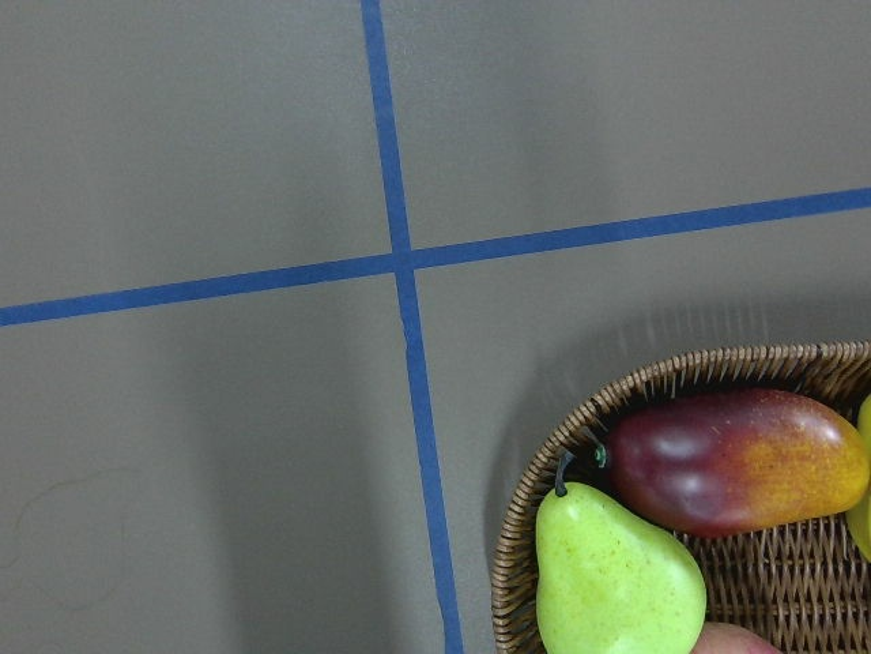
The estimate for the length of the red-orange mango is 110mm.
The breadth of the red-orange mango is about 61mm.
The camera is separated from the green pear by 263mm.
